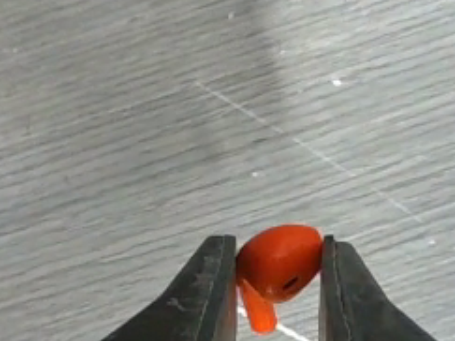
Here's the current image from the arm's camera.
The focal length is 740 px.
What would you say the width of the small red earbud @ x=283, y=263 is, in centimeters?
roughly 1.4 centimeters
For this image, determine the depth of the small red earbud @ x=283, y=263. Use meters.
It's 0.136 meters away.
